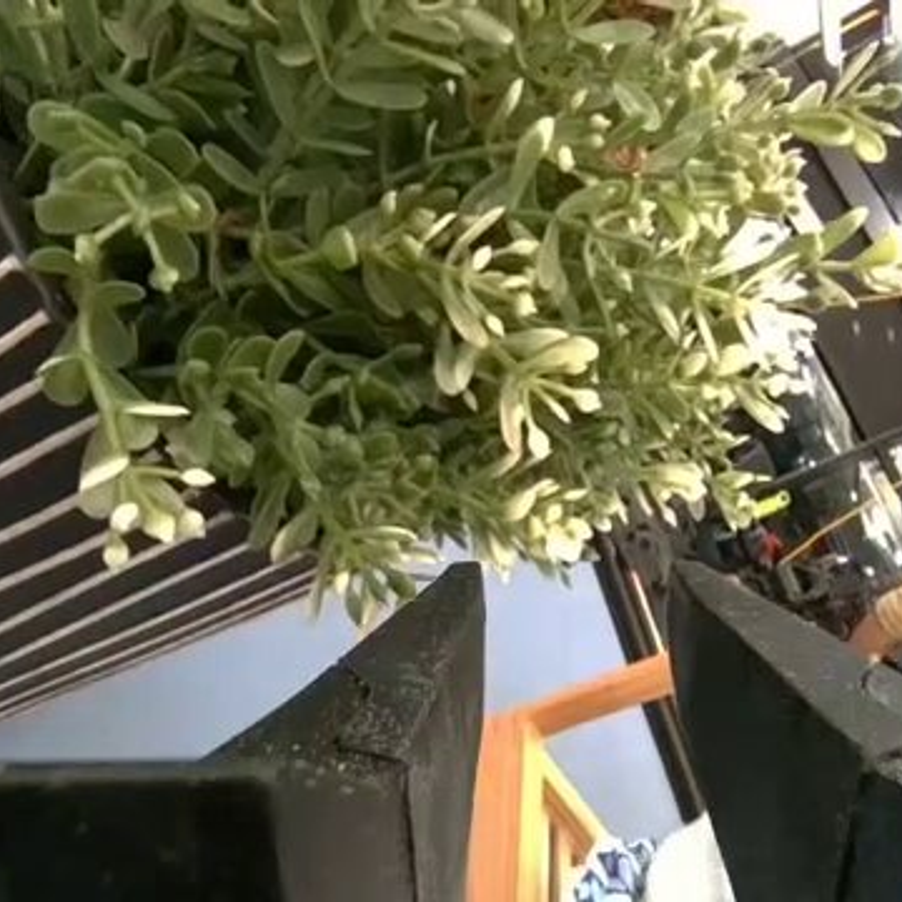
Break down the path from the hand to the striped-pot plant near (382,301) into its three gripper-frame parts. Answer in cm. No need to be exact.
3 cm to the left, 4 cm up, 1 cm forward.

